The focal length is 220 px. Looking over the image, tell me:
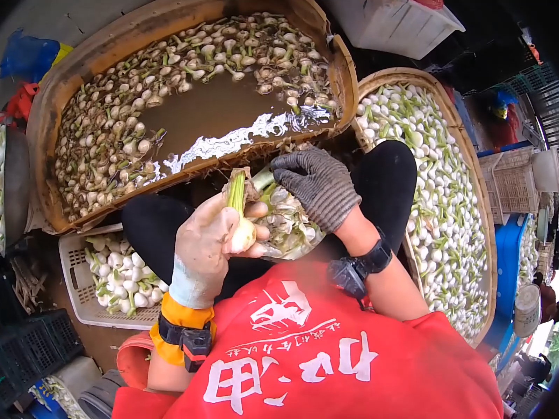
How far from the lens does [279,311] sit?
271mm

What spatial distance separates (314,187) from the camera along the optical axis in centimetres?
26.4

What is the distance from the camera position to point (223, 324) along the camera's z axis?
265 millimetres

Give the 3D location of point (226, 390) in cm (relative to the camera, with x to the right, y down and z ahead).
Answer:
(-4.3, 15.7, 13.3)

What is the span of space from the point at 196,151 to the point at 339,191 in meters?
0.49

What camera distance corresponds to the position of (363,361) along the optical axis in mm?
157

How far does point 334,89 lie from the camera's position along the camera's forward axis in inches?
23.87

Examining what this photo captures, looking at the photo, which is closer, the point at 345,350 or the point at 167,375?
the point at 345,350

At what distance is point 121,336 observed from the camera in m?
0.70

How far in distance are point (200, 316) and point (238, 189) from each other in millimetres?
163

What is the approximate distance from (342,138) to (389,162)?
0.51 m

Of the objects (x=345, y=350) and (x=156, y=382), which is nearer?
(x=345, y=350)

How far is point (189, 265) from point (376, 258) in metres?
0.22

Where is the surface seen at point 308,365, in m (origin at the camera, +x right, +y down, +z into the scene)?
(0.032, 0.152, 0.169)

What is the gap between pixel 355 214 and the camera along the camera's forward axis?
26.1cm

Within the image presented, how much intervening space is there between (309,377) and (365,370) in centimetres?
5.5

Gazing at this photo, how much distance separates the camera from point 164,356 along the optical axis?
207 mm

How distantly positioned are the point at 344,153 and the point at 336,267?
2.327ft

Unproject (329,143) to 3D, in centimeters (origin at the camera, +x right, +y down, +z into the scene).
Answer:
(20.9, -27.1, 84.6)

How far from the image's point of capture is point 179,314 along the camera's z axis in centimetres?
21.2
